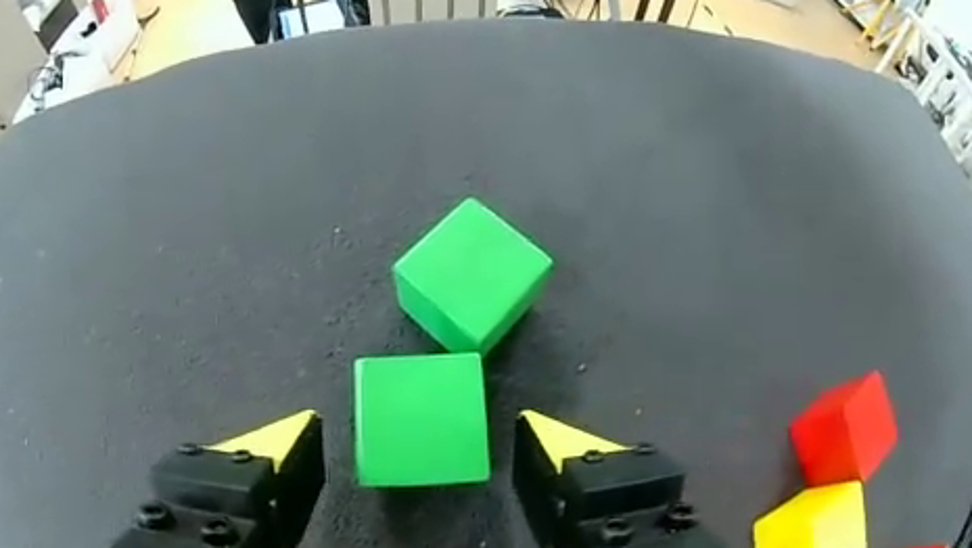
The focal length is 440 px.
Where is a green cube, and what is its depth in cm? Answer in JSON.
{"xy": [423, 421], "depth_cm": 9.3}
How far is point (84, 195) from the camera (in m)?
0.16
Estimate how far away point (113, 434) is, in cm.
11.4
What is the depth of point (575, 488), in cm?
6.4
